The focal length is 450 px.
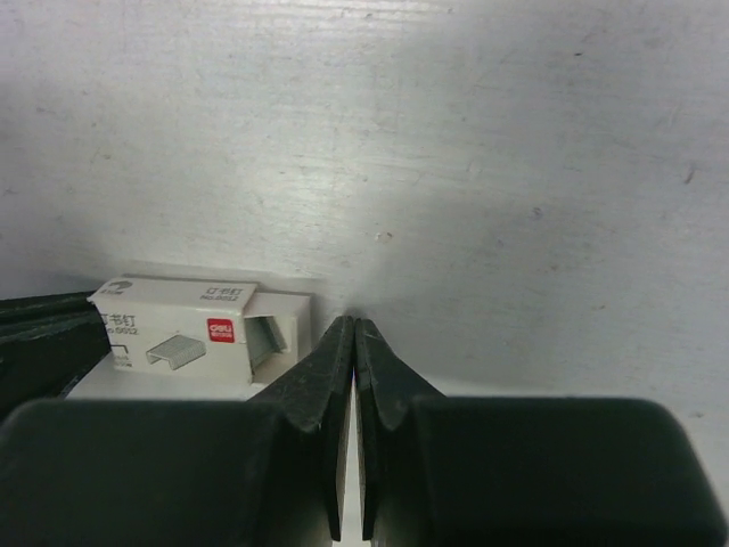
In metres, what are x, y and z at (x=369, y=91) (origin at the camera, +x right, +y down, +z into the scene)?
(0.002, -0.048, 0.118)

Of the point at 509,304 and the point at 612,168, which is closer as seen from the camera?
the point at 612,168

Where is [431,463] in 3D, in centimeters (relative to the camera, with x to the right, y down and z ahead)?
(0.5, 1.4, 3.3)

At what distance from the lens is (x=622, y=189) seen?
0.118m

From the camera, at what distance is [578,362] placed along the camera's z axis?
0.142 m

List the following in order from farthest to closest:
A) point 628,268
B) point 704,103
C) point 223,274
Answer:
point 223,274, point 628,268, point 704,103

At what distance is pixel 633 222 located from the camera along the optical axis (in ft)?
0.396

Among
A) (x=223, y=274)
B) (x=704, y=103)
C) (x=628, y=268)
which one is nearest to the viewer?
(x=704, y=103)

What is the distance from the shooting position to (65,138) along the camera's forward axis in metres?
0.139

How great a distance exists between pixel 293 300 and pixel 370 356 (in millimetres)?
49

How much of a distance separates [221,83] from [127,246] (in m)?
0.067

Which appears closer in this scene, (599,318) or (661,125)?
(661,125)

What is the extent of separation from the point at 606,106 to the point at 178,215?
0.127m

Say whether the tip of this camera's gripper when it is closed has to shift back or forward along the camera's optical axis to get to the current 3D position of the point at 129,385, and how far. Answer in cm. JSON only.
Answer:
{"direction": "forward", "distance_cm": 3.3}

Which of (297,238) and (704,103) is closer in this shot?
(704,103)

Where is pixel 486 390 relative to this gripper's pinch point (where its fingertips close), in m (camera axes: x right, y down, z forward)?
(0.046, 0.022, 0.004)

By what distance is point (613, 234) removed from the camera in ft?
0.404

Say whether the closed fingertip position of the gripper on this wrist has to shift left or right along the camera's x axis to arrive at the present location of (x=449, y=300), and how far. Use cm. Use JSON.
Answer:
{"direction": "right", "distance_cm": 3.0}

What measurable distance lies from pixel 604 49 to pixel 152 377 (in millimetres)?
185

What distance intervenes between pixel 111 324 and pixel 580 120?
0.500 feet

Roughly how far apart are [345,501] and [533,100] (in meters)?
0.170

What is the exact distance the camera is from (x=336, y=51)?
115 millimetres

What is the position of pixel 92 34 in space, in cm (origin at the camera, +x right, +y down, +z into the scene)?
(-7.5, -6.6, 12.4)

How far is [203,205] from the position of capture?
0.141 metres

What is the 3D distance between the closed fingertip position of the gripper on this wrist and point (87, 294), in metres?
0.093

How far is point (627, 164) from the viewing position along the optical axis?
11.5 cm

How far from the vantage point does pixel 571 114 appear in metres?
0.112
